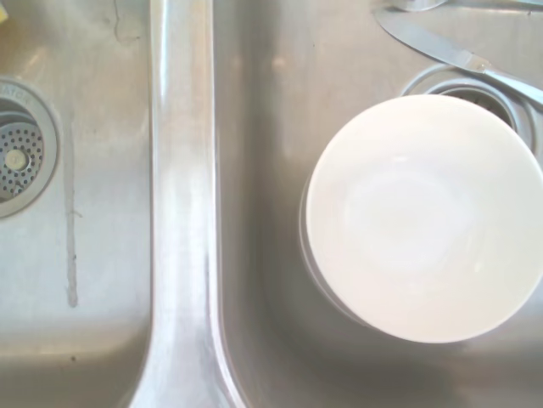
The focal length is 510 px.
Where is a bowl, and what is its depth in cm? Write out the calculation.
Pixel: (421, 225)
Edges: (421, 95), (421, 342)
Size in pixels = 342 - 95 = 247 px
Actual size: about 15.7 cm
Distance = focal length * actual size / size in pixels = 510 * 15.7 / 247 = 32.4 cm
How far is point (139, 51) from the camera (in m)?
0.437
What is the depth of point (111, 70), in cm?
43.6
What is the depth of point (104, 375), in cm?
40.8
